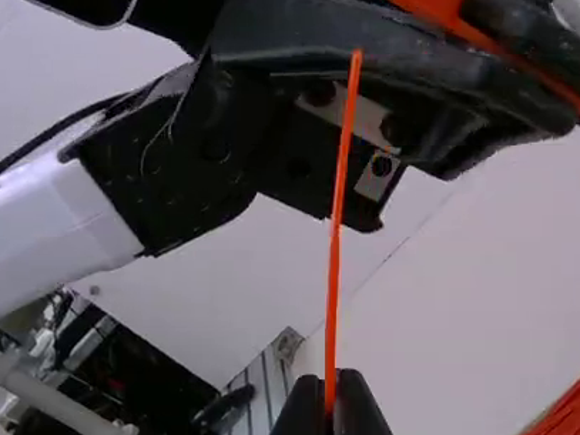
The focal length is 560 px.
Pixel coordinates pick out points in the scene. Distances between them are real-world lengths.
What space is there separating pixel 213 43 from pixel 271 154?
1.35 inches

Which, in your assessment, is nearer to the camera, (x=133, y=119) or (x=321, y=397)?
(x=321, y=397)

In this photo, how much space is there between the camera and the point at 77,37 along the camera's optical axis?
697 millimetres

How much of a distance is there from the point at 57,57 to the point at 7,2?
81mm

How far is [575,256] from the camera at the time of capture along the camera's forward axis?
0.572m

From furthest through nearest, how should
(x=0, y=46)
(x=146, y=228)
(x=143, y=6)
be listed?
1. (x=0, y=46)
2. (x=146, y=228)
3. (x=143, y=6)

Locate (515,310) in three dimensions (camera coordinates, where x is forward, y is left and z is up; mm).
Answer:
(589, -242, -100)

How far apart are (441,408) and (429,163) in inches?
20.57

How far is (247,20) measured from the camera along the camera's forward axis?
0.109 metres

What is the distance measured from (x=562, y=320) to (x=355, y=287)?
37.4 cm

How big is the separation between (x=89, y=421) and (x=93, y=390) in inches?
27.97

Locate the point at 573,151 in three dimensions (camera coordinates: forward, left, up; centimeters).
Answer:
(67.8, -35.7, 8.2)

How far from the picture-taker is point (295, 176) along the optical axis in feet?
0.495

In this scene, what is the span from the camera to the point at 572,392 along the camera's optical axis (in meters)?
0.470

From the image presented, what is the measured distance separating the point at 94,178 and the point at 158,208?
2.6 cm

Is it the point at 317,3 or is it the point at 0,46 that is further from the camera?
the point at 0,46

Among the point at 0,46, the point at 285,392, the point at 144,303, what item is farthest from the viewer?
the point at 144,303

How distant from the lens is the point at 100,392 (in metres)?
1.808

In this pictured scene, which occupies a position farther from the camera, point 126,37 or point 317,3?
point 126,37

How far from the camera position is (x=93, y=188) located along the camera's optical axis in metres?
0.220

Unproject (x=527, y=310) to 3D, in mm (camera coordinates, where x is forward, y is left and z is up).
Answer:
(575, -250, -98)

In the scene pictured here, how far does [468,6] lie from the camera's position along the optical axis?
60 millimetres

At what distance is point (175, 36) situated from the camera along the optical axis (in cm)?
14.7
